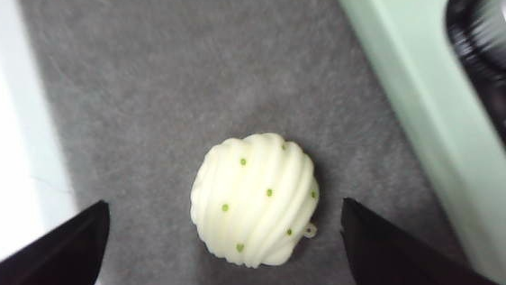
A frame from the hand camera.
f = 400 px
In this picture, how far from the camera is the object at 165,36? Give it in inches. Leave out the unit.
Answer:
8.3
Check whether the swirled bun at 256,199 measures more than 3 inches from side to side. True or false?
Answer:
False
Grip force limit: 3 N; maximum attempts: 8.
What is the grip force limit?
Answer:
The grip force limit is 3 N.
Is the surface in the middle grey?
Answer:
Yes, the surface in the middle is grey.
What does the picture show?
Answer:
A pale, round, ridged object with small green dots sits on a grey surface, with dark gripper fingers at the lower edges and a pale green object at the right.
